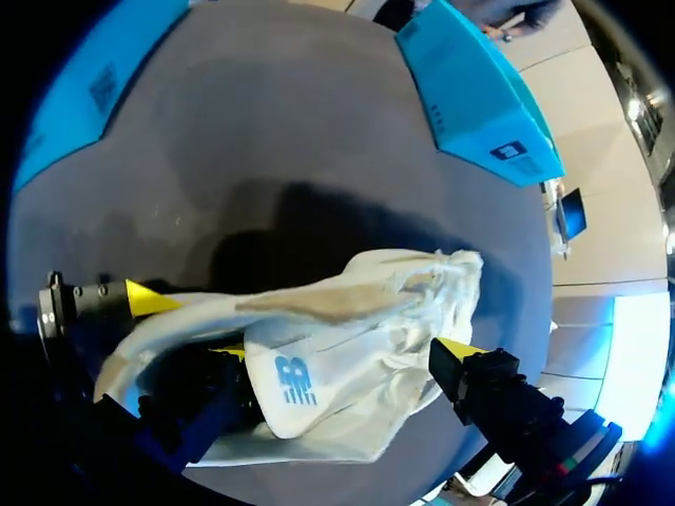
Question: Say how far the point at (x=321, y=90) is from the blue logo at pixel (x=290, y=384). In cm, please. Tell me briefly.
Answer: Best guess: 26.1 centimetres.

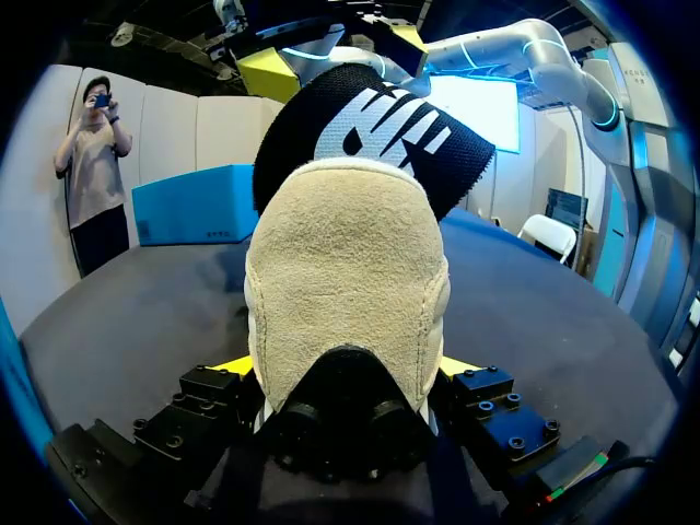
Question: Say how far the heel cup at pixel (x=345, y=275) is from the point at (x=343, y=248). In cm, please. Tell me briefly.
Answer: Best guess: 0.8 centimetres.

